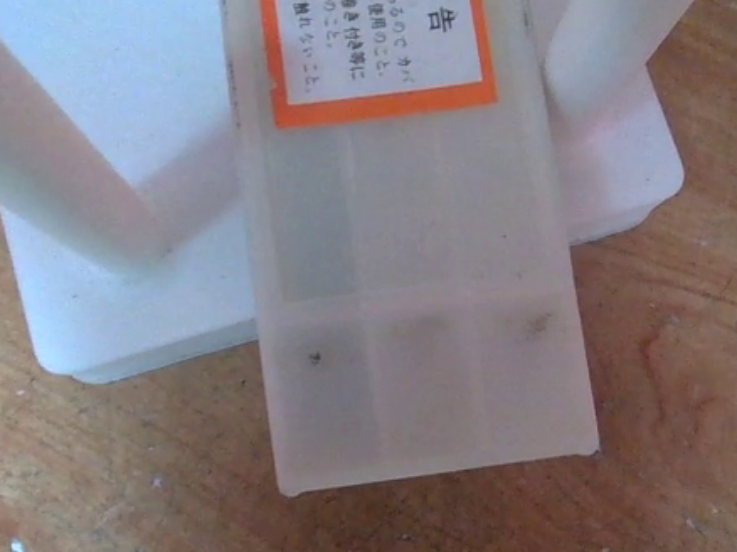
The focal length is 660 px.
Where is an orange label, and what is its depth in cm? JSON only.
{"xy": [367, 39], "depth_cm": 10.1}
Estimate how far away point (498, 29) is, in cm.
10.1
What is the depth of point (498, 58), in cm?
10.0
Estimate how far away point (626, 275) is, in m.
0.131
